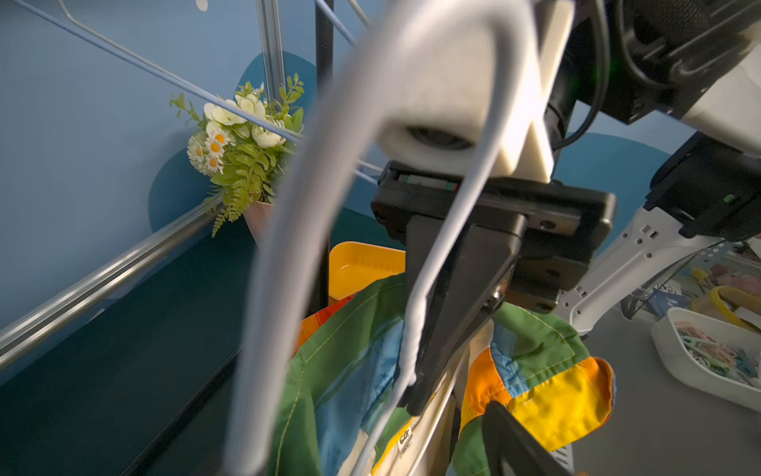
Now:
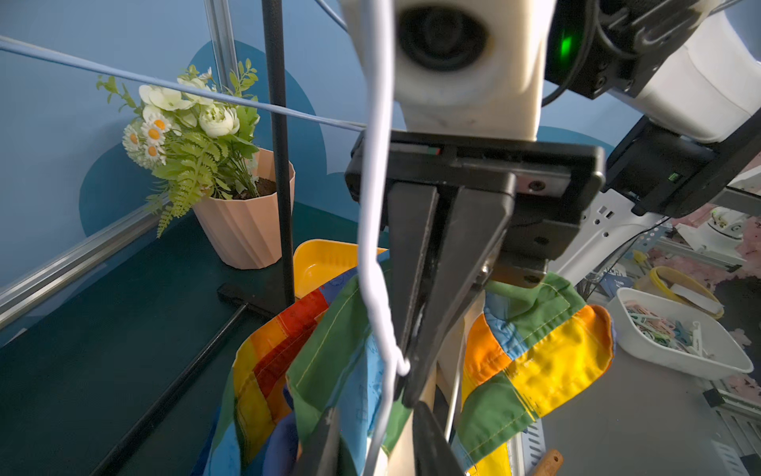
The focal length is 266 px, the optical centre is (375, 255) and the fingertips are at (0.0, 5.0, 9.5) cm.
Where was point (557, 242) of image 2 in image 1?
[568, 276]
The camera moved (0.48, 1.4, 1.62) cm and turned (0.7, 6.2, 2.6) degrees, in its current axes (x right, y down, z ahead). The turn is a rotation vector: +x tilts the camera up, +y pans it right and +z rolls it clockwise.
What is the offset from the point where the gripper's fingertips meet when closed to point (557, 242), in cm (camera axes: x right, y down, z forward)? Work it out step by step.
Match in image 1: (568, 276)
Lens distortion: small, but non-square pixels can throw off triangulation
Estimated depth ≈ 11.8 cm
Right of the camera = (x - centre x) × depth / focal length = (557 - 375) × 11.8 / 266 = 8.1 cm
Down from the camera = (y - centre y) × depth / focal length = (242 - 255) × 11.8 / 266 = -0.6 cm
From the fingertips = (right, down, depth) - fingertips = (8.1, -0.6, 11.8) - (0.0, 5.0, 9.5) = (8.1, -5.6, 2.3) cm
Between the fingers? no
